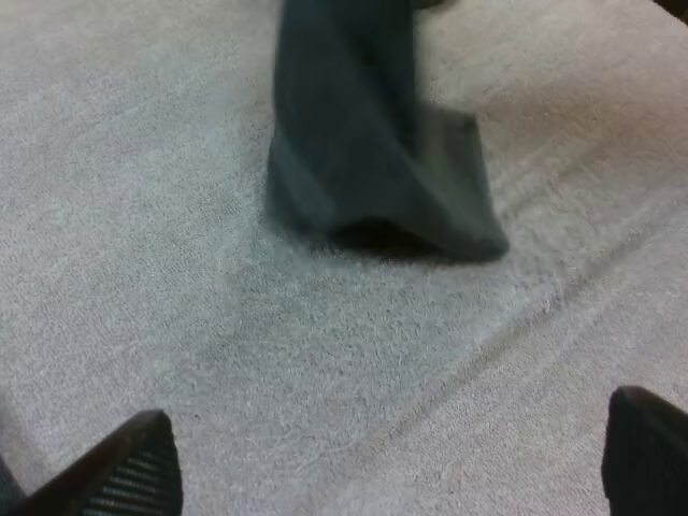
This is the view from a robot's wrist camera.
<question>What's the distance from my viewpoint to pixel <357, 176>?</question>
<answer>417 millimetres</answer>
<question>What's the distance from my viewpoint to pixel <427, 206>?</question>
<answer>423 millimetres</answer>
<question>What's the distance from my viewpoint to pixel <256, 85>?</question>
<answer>493 millimetres</answer>
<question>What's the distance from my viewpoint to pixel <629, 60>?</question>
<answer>551 millimetres</answer>
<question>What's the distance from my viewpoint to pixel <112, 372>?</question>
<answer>373 millimetres</answer>
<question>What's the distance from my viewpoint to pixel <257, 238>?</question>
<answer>427 millimetres</answer>
